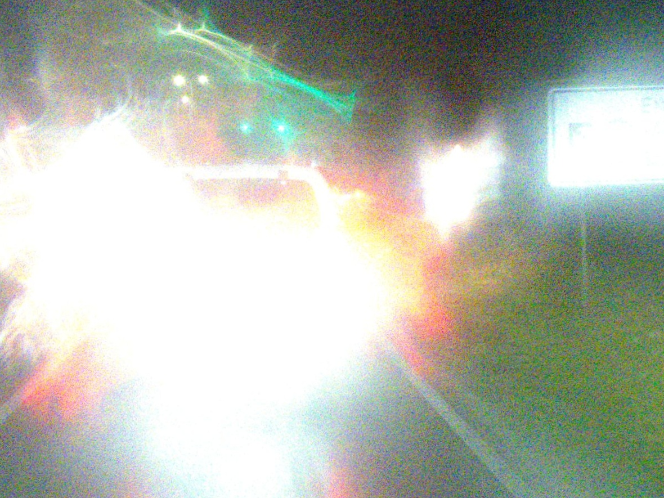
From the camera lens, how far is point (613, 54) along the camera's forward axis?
57.3ft

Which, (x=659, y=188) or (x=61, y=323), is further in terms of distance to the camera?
(x=659, y=188)

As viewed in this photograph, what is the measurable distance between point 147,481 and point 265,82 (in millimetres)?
2954

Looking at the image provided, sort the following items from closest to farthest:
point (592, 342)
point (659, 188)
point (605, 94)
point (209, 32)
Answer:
point (209, 32), point (592, 342), point (605, 94), point (659, 188)

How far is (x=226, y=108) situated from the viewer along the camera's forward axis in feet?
45.3

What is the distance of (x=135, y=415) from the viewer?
45.0 ft

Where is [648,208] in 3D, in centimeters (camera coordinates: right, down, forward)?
(321, -41, 1975)

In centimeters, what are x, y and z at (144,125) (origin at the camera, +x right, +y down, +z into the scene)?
(-134, -88, 1382)

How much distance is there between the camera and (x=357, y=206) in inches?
547

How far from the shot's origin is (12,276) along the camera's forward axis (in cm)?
1363

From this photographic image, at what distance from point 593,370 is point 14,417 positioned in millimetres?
4696

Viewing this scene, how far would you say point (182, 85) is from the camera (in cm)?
1375

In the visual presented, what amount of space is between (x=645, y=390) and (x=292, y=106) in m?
3.19

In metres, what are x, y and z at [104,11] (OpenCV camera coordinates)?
(-1.63, -1.69, 13.76)

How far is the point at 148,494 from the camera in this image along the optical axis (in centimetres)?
1368

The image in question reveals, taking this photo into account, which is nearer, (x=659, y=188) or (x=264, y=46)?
(x=264, y=46)

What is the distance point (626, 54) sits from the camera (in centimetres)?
1745

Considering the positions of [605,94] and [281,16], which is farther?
[605,94]

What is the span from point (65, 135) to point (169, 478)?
8.30ft

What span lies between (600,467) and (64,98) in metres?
5.31

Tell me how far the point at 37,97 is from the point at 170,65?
0.97m

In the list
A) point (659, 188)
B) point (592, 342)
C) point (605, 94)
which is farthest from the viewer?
point (659, 188)

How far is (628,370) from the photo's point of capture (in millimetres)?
13683
